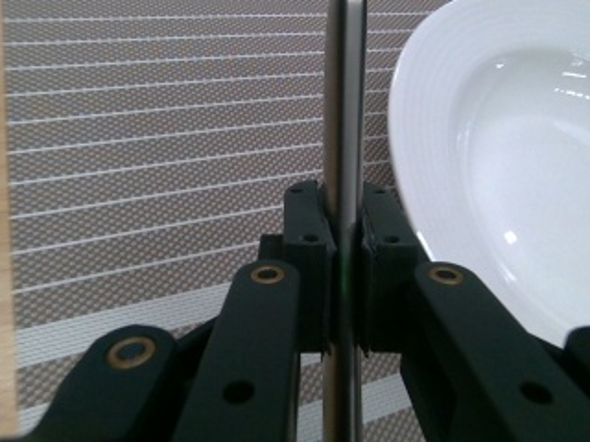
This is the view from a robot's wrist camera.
**Question:** At which pixel can you see a white plate, and how far away, in mm?
**Answer:** (561, 174), 184 mm

**Question:** between the point at (319, 166) and the point at (563, 111) which is further from camera
**Answer:** the point at (563, 111)

**Question:** Judge whether the striped placemat at (148, 139) lies more than 80 mm away from the camera.
**Answer:** yes

